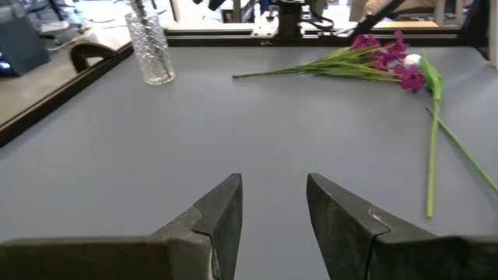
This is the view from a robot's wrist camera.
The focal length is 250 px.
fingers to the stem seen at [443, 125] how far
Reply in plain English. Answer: The Euclidean distance from the gripper fingertips to the stem seen at [443, 125] is 0.314 meters.
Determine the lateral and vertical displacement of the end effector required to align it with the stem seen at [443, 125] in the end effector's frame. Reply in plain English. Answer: The sideways and vertical offset from the gripper's axis to the stem seen at [443, 125] is 0.233 meters to the right and 0.032 meters down.
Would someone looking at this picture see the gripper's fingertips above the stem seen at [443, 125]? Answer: No.
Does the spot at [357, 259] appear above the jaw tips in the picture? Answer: No.
